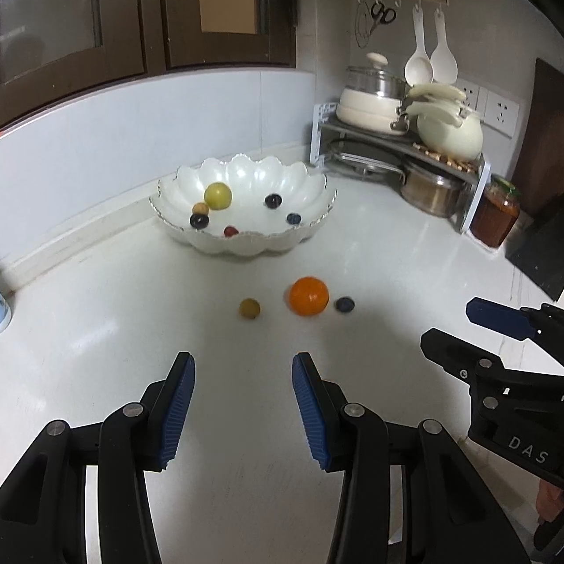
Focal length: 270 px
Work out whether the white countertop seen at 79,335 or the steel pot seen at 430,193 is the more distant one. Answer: the steel pot
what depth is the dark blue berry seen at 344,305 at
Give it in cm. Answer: 30.2 cm
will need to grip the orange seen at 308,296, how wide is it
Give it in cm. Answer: 4.8 cm
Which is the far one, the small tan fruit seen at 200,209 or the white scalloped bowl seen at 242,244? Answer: the small tan fruit
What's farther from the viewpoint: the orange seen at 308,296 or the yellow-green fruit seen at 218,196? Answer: the yellow-green fruit
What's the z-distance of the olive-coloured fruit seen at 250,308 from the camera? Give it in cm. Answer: 29.8 cm
